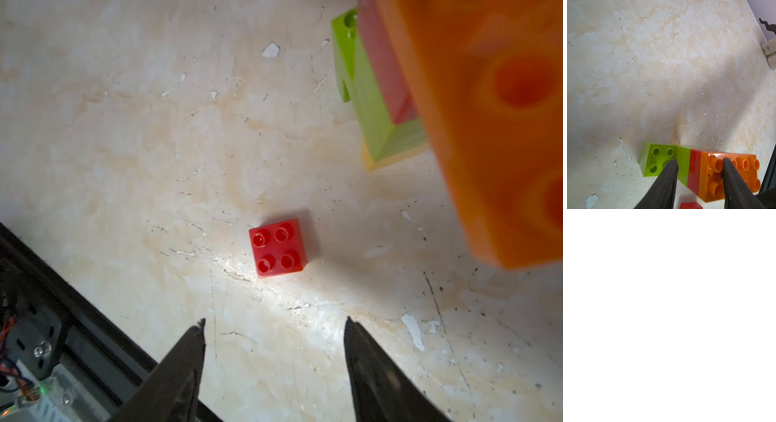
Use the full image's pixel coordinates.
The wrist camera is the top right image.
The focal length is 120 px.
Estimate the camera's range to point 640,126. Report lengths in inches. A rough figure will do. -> 8 inches, roughly.
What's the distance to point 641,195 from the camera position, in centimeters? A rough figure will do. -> About 18 centimeters from the camera.
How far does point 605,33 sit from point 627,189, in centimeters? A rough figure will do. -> roughly 22 centimeters
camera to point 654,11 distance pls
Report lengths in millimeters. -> Roughly 243 millimeters from the viewpoint.
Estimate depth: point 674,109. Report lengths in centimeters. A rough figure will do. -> 22 centimeters.
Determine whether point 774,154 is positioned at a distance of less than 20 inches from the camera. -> Yep.
